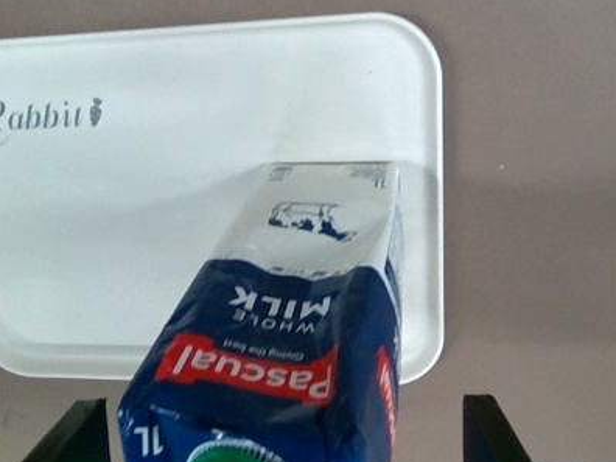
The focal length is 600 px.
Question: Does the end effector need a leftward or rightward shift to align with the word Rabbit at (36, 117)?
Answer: Left, as far as I can tell.

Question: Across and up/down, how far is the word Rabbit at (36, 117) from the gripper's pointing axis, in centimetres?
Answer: It's 15.2 cm left and 7.9 cm up in the gripper's frame.

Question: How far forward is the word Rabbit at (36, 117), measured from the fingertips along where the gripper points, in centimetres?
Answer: Close to 18.8 cm.

